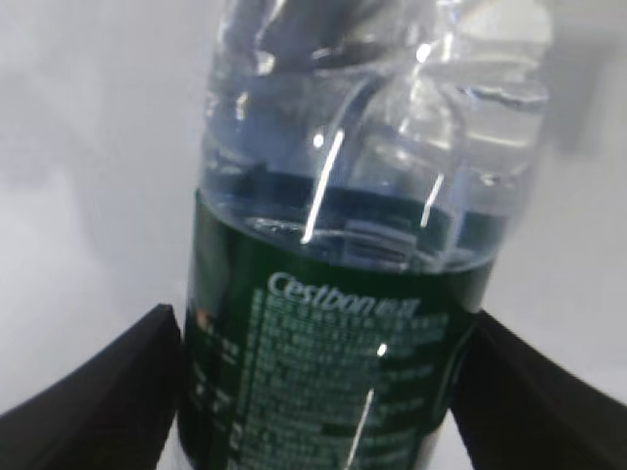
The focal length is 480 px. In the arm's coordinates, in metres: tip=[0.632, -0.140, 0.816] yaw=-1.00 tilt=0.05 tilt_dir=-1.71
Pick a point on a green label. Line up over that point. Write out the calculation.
Green label: pixel (323, 364)
Going straight down, the gripper lands at: (310, 317)
Error right in the picture ≈ 0.000 m
Error up in the picture ≈ 0.019 m (measured in the arm's xy plane; from this camera angle, the point appears below the landing spot)
Picture right, in the arm's axes = (cos(yaw), sin(yaw)) = (cos(-1.00), sin(-1.00)) = (0.540, -0.841)
Picture up, in the arm's axes = (-sin(yaw), cos(yaw)) = (0.841, 0.540)
Move = error right × picture right + error up × picture up = 0.000 × (0.540, -0.841) + 0.019 × (0.841, 0.540) = (0.016, 0.010) m
New position = tip + move = (0.632, -0.140) + (0.016, 0.010) = (0.648, -0.130) m
Length of the move = √(0.016² + 0.010²) = 0.019 m
Lined up before moving (within 0.02 m)? 0.019 < 0.02, so yes
